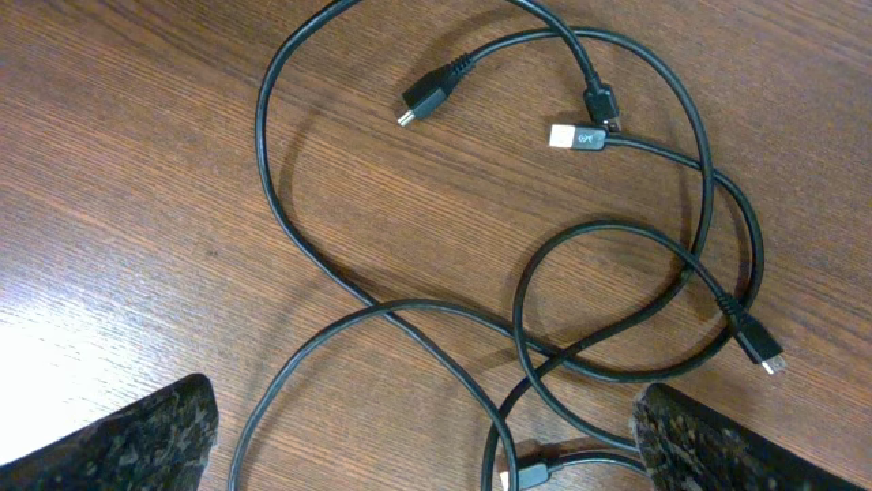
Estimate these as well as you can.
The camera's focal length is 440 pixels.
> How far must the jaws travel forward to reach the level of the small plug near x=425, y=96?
0.179 m.
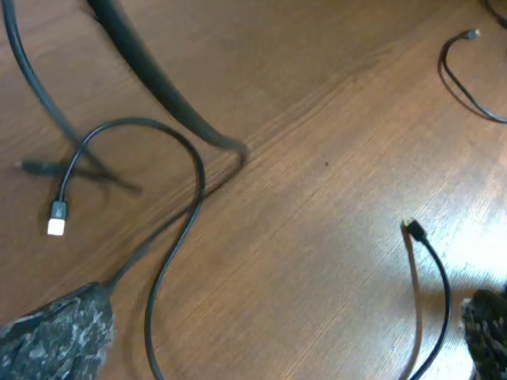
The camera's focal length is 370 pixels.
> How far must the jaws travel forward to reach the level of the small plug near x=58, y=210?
0.227 m.
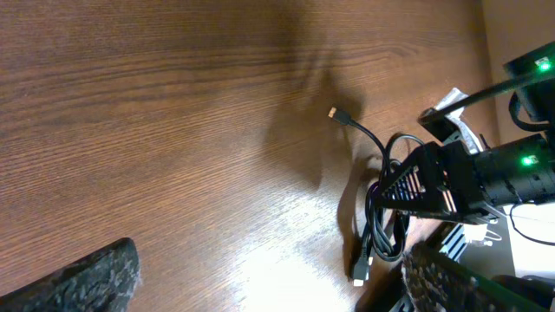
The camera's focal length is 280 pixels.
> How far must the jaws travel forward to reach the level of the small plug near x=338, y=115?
0.270 m.
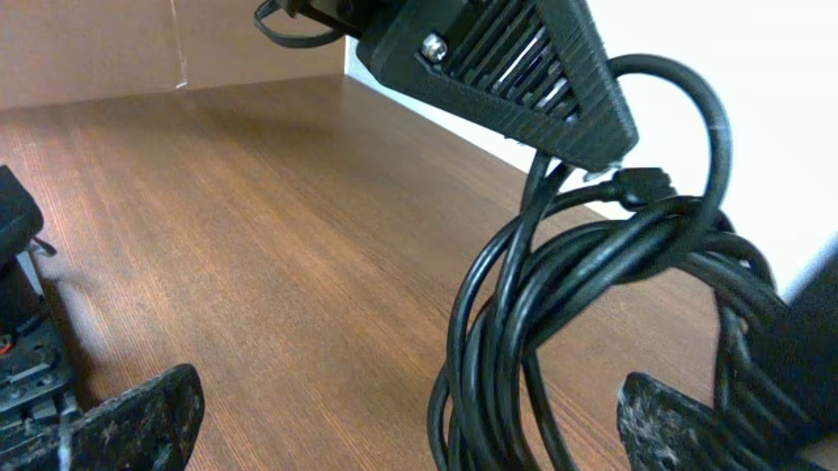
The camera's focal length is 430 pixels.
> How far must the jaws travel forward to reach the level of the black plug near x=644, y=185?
0.043 m.
